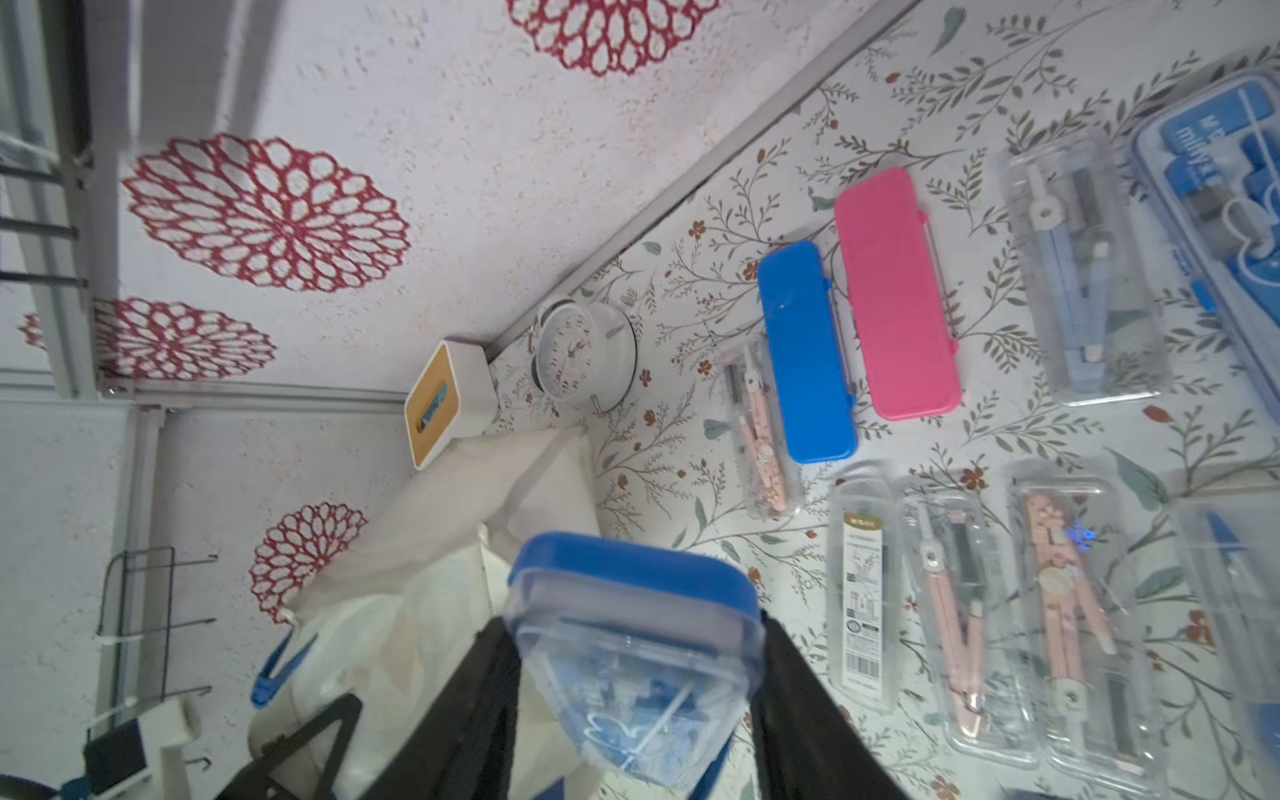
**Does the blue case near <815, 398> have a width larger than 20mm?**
yes

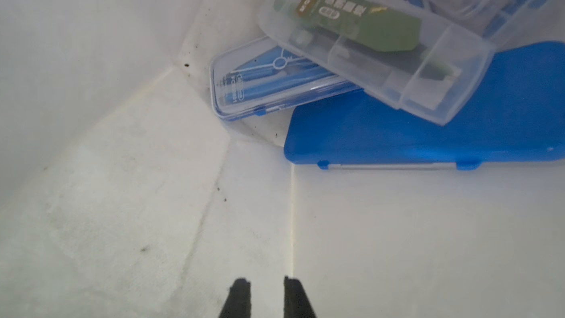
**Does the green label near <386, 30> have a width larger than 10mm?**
yes

